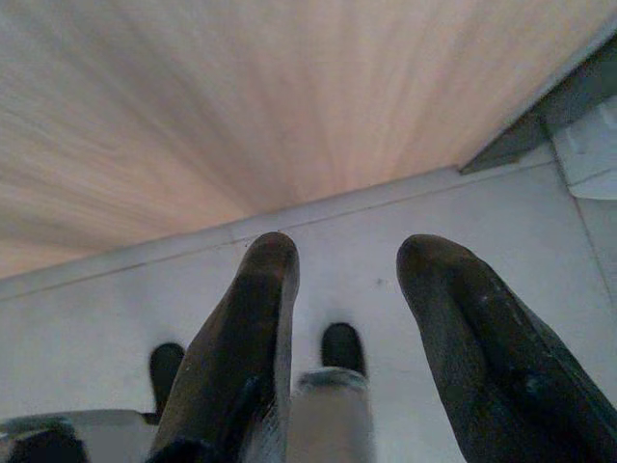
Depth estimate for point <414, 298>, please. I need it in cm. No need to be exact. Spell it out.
Nine centimetres.
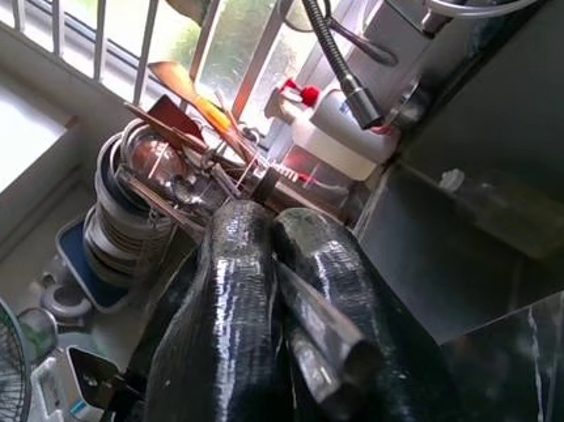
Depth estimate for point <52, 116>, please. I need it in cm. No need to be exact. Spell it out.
One hundred fourteen centimetres.
